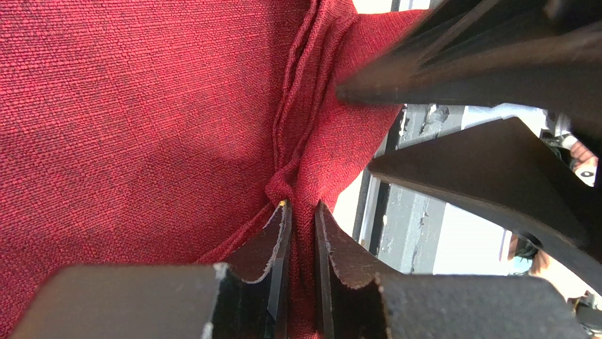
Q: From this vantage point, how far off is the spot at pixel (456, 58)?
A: Its depth is about 10.5 centimeters.
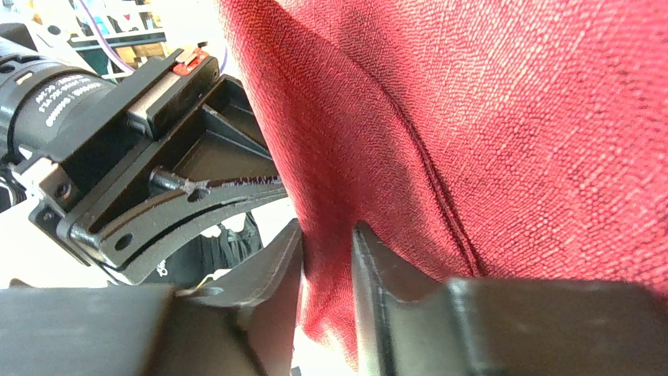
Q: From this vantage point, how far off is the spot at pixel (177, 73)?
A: Its depth is about 15.3 centimeters.
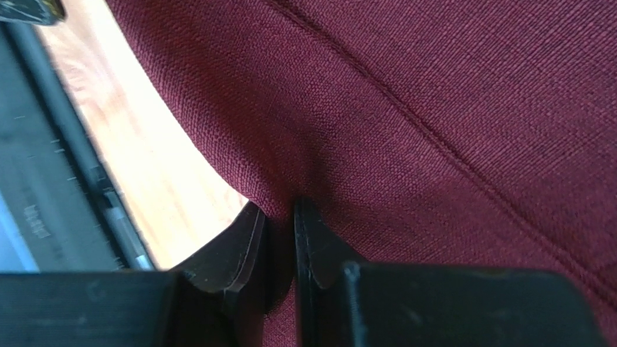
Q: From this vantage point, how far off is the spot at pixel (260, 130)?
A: Its depth is about 13.1 centimeters.
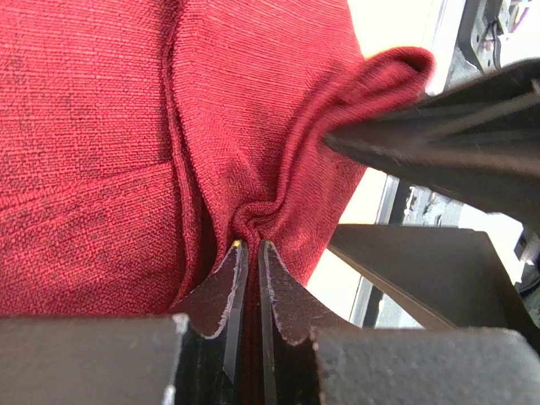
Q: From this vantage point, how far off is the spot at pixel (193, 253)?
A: Its depth is about 12.8 centimeters.
